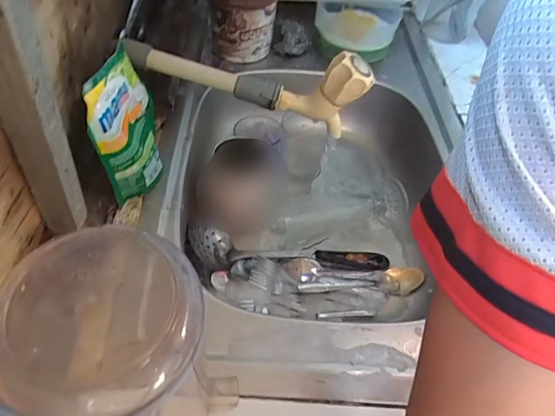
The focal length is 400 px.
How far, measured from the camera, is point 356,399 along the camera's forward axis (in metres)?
0.386

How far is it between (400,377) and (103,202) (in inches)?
15.72

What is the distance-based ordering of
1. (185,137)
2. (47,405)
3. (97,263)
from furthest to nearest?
(185,137) > (97,263) > (47,405)

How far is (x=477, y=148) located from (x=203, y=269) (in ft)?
1.391

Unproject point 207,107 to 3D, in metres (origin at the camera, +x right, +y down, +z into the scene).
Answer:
(-0.113, -0.162, 0.636)

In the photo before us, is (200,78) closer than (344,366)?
No

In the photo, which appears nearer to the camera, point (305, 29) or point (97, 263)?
point (97, 263)

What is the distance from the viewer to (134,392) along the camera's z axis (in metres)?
0.190

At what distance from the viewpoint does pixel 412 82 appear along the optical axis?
31.36 inches

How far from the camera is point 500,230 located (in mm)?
196

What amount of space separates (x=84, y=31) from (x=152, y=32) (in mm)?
285

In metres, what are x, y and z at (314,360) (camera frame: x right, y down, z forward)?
(0.036, 0.153, 0.407)

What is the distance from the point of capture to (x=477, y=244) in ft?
0.697

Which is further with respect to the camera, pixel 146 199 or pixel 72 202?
pixel 146 199

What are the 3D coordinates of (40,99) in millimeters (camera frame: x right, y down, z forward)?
(-169, -78, 273)

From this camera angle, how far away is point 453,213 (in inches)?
9.39

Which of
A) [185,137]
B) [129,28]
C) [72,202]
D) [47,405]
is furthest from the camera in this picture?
[129,28]

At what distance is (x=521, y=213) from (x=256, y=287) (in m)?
0.402

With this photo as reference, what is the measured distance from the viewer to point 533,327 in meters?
0.192

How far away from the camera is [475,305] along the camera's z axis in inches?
8.14

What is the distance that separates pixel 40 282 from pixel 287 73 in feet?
2.067

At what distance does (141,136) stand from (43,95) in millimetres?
224

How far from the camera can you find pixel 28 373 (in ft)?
0.581
